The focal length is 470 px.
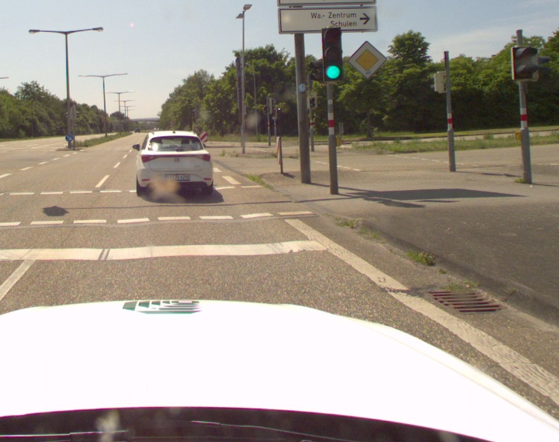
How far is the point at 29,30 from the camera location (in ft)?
97.3

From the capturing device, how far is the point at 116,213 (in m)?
8.10

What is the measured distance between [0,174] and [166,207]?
9012 millimetres

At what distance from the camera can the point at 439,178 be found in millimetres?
13431

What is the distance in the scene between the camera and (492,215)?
7834mm

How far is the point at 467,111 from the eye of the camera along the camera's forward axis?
189ft

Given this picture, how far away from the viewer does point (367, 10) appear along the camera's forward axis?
12198 mm

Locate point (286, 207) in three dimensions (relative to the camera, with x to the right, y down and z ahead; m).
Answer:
(0.06, -0.24, 8.97)

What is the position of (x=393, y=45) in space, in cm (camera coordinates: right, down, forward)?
(1219, -1908, 5408)

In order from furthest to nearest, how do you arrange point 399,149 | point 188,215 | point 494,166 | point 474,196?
point 399,149 > point 494,166 > point 474,196 > point 188,215

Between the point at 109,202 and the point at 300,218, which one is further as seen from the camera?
the point at 109,202

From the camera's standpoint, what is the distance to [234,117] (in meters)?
58.6

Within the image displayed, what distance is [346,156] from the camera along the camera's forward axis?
22.1m

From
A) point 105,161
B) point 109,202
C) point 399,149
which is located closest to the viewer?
point 109,202

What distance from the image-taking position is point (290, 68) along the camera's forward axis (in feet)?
212

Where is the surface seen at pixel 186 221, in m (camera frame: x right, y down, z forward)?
(-1.50, 0.03, 7.59)

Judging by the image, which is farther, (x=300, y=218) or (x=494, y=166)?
(x=494, y=166)

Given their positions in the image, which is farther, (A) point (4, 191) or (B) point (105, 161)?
(B) point (105, 161)

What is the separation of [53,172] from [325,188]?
9.60m

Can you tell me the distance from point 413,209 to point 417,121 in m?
49.8

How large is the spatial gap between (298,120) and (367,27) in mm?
47225

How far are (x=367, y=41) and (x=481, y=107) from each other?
51.3 metres

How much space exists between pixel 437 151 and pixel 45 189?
63.0ft
